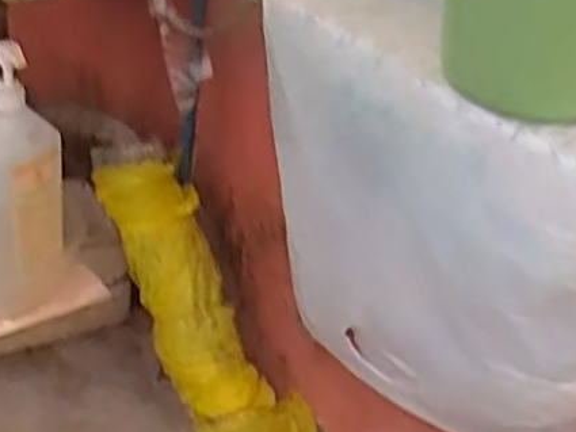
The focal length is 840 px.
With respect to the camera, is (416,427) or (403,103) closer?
(403,103)

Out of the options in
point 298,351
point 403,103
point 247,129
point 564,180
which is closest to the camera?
point 564,180

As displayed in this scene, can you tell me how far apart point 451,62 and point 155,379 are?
653mm

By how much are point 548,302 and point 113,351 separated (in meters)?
0.700

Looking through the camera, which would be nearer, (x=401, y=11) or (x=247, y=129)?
(x=401, y=11)

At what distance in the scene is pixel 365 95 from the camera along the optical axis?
617 millimetres

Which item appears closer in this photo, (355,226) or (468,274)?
(468,274)

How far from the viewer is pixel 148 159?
0.898 m

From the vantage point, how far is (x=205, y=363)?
0.907m

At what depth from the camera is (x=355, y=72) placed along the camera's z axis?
611mm

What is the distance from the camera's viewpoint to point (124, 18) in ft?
2.811

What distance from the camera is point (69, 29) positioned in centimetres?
83.8

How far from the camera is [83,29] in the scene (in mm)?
848

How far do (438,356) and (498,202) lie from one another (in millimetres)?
160

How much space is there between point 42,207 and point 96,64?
0.183 m

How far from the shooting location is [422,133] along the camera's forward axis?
0.586 m

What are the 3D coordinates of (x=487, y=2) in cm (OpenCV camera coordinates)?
(12.1, -13.0, 53.0)

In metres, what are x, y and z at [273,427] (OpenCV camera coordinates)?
(-0.017, 0.237, 0.928)

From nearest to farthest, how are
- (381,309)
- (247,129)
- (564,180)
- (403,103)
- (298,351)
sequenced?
1. (564,180)
2. (403,103)
3. (381,309)
4. (247,129)
5. (298,351)

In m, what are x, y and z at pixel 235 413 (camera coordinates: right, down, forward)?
(-0.058, 0.215, 0.903)

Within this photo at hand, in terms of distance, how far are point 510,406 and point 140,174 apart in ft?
1.429

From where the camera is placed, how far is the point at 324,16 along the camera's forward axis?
2.047ft

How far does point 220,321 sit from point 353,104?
0.366 meters
